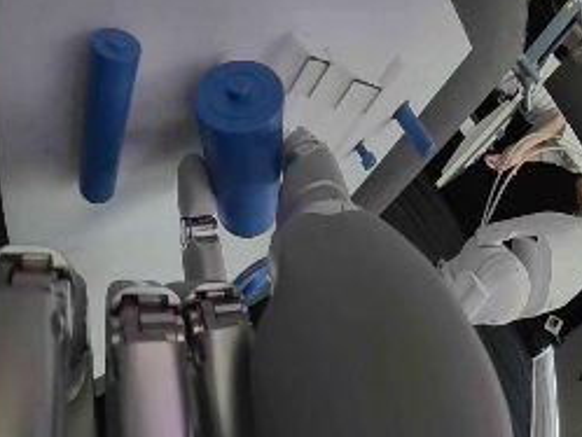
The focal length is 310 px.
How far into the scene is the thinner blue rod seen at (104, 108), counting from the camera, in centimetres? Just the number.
7.8
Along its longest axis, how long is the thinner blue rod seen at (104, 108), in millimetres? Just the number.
49
